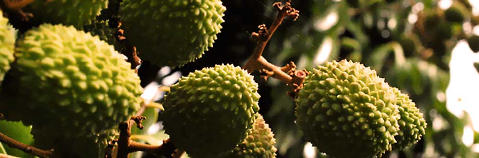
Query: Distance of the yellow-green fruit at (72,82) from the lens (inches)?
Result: ~7.9 in
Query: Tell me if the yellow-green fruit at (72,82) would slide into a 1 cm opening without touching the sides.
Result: nope
